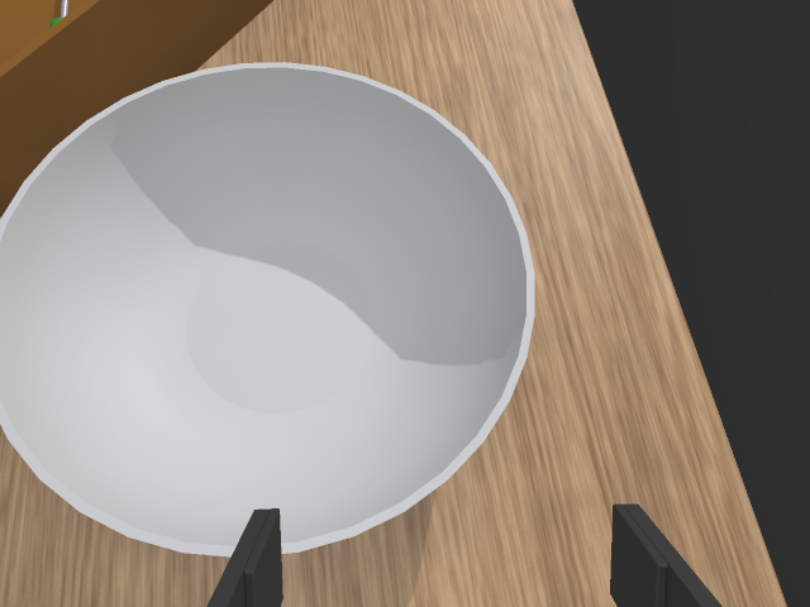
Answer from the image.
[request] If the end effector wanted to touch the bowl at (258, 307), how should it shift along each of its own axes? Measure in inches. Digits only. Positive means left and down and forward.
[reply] 2.9, -1.5, 5.5
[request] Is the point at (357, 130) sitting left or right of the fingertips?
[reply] left
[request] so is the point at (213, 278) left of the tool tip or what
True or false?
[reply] True.
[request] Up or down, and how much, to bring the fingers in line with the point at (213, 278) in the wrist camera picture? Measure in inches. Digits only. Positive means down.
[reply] -1.9
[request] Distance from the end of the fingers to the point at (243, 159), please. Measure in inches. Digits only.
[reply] 8.1
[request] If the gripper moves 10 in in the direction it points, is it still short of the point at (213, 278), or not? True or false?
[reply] False.
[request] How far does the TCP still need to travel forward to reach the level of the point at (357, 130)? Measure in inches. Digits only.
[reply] 6.1
